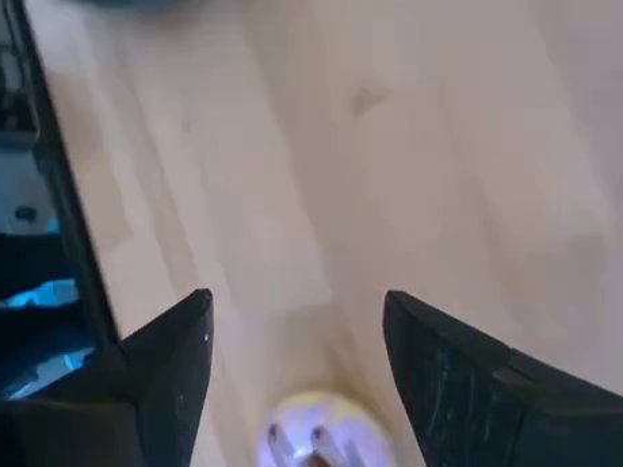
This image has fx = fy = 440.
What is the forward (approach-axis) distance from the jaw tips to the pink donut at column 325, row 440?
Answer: 8.0 cm
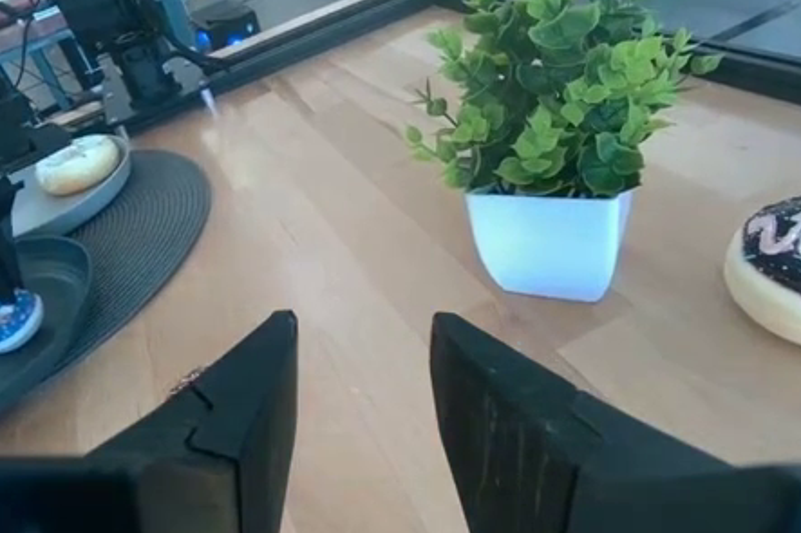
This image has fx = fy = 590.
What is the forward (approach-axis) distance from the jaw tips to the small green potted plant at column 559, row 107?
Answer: 13.6 cm
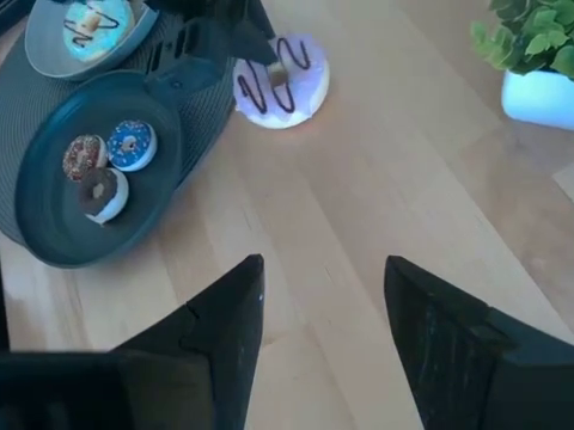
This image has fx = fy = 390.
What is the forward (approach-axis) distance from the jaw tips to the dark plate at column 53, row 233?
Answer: 23.7 cm
